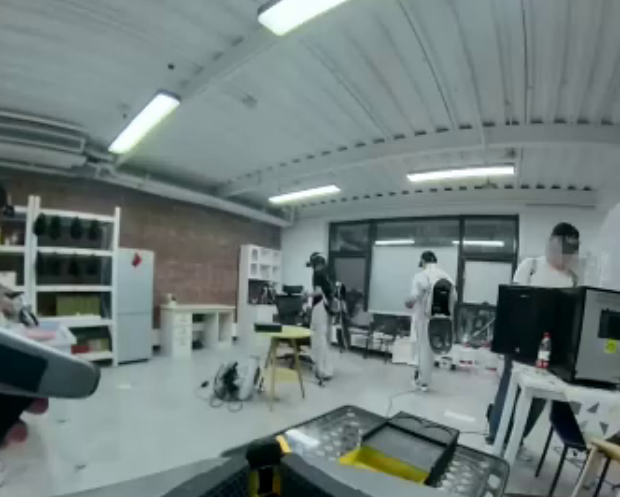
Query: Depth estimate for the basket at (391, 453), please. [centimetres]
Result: about 57.6 centimetres
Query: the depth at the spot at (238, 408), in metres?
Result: about 2.143 metres
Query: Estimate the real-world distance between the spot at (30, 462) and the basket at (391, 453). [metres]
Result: about 1.959 metres
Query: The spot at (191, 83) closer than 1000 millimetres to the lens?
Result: no
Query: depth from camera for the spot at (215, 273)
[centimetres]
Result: about 489.0 centimetres
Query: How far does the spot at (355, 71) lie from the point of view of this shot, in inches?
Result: about 91.0 inches
